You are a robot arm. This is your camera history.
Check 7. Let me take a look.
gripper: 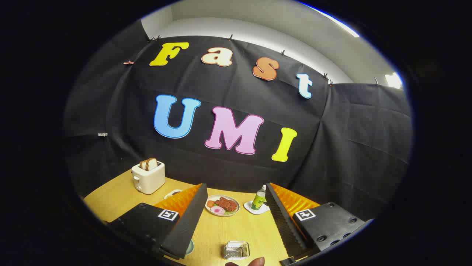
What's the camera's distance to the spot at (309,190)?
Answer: ~777 mm
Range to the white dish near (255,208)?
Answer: ~552 mm
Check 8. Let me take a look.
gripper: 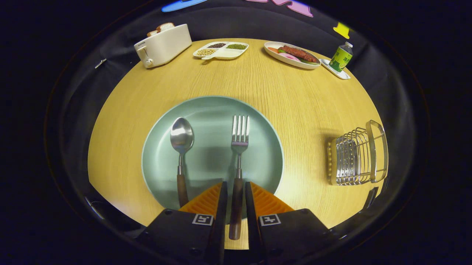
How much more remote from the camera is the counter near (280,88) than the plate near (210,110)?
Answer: ~40 mm
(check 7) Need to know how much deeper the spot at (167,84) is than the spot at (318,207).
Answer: ~533 mm
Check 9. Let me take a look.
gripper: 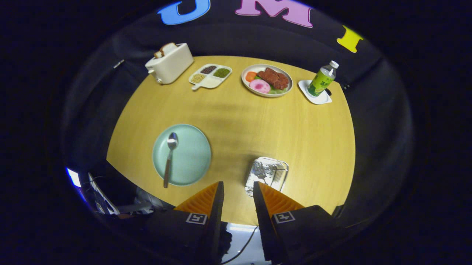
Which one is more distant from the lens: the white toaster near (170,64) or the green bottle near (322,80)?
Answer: the white toaster
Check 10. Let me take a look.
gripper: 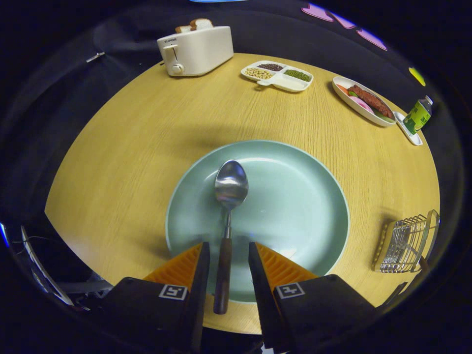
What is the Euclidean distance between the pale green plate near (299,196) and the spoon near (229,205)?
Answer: ~83 mm
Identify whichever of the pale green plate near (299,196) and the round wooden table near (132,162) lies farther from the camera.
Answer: the round wooden table
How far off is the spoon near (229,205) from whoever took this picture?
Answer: ~166 mm
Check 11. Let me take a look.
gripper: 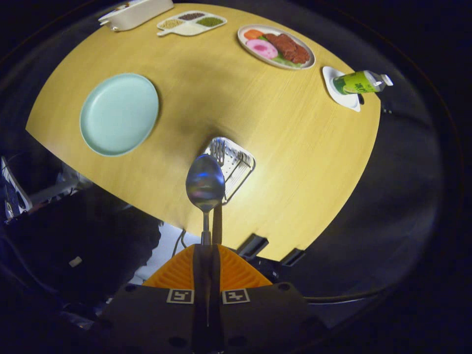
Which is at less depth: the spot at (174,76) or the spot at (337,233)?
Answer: the spot at (174,76)
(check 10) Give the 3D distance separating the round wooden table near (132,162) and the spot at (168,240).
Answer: ~161 mm
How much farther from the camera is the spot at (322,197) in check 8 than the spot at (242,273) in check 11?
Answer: 46 mm
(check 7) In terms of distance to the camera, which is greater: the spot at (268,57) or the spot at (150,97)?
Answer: the spot at (268,57)
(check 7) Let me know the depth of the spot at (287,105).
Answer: ~764 mm
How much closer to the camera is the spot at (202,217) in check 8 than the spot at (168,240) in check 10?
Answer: 74 mm
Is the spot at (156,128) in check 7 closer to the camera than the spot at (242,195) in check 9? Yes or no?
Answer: no
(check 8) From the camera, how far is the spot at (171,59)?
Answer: ~277 mm
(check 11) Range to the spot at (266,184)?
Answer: ~338 mm
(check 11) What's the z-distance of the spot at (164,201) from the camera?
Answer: ~313 mm
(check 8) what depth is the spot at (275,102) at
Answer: ~209 mm
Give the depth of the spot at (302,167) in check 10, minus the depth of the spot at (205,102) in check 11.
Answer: -93 mm
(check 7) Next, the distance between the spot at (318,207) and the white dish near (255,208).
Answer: ~622 mm
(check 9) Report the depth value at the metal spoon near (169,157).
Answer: ~320 mm
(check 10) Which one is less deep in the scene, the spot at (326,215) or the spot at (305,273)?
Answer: the spot at (305,273)
